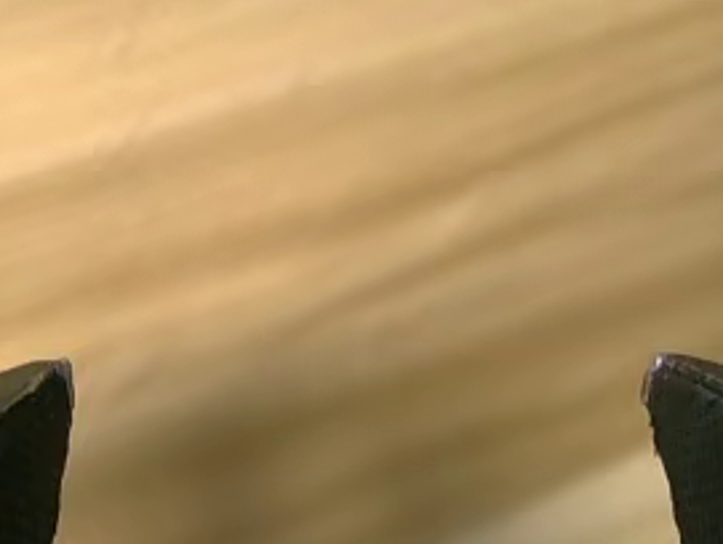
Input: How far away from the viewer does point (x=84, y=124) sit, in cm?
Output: 26 cm from the camera.
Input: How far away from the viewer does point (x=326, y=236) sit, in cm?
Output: 24 cm from the camera.
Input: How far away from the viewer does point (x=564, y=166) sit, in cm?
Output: 26 cm from the camera.
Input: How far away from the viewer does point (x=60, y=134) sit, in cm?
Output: 26 cm from the camera.
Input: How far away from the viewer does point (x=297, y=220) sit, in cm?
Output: 24 cm from the camera.
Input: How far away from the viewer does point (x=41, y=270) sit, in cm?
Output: 23 cm from the camera.
